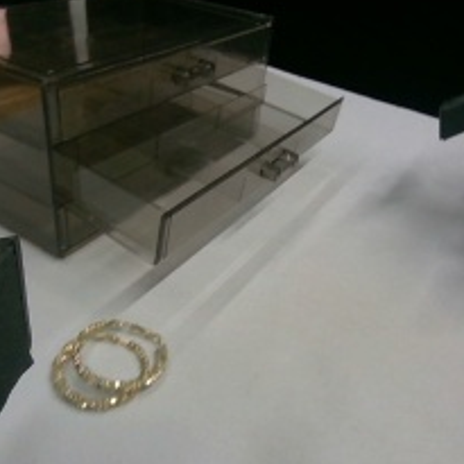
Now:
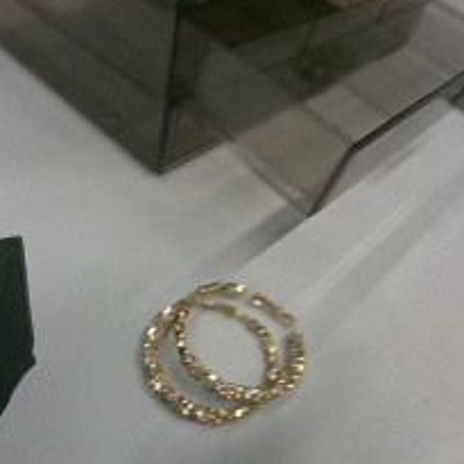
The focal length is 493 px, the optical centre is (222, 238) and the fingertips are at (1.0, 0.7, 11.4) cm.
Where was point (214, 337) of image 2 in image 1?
[104, 357]
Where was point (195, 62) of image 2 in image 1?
[68, 178]
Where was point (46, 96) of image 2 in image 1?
out of view
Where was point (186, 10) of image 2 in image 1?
[55, 147]
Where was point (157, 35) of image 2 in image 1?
[39, 164]
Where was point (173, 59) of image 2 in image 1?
[52, 179]
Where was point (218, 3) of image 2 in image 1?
[86, 136]
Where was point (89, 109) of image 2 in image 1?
[6, 222]
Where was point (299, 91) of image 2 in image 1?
[165, 185]
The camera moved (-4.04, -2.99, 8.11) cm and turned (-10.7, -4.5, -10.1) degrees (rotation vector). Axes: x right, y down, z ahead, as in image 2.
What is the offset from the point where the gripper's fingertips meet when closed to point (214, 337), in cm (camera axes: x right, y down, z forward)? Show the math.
In image 1: (104, 357)
Lens distortion: small
With the camera's turn undone = (104, 357) rotated by (10.7, 4.5, 10.1) degrees = (136, 244)
Disparity in y = 244 - 337 = -93 px
Pixels from centre = 244 - 238 = 6 px
Depth = (focal length * move down - pixels from centre * move ahead) / disparity = (493 * (-2.99) - 6 * 8.11) / (-93) = (-1474.07 - 48.66) / (-93) = -1522.73 / (-93) = 16.4 cm
Right of the camera = (x - centre x) * depth / focal length = (214 - 222) * 16.4 / 493 = -0.3 cm
Down from the camera = (y - centre y) * depth / focal length = (337 - 238) * 16.4 / 493 = 3.3 cm
From the fingertips = (right, down, depth) - fingertips = (-0.3, 3.3, 16.4) - (1.0, 0.7, 11.4) = (-1.3, 2.6, 5.0) cm
Would closing now pinch that exact spot? no
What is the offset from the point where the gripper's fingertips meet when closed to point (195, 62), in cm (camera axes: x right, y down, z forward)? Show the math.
In image 1: (68, 178)
Lens distortion: small
With the camera's turn undone = (68, 178) rotated by (10.7, 4.5, 10.1) degrees = (125, 60)
Disparity in x = 125 - 195 = -70 px
Pixels from centre = 125 - 222 = -97 px
Depth = (focal length * move right - pixels from centre * move ahead) / disparity = (493 * (-4.04) - (-97) * 8.11) / (-70) = (-1991.72 - (-786.67)) / (-70) = -1205.05 / (-70) = 17.2 cm
Right of the camera = (x - centre x) * depth / focal length = (195 - 222) * 17.2 / 493 = -0.9 cm
Down from the camera = (y - centre y) * depth / focal length = (62 - 238) * 17.2 / 493 = -6.1 cm
From the fingertips = (right, down, depth) - fingertips = (-0.9, -6.1, 17.2) - (1.0, 0.7, 11.4) = (-1.9, -6.8, 5.8) cm
Would closing now pinch that exact spot? no
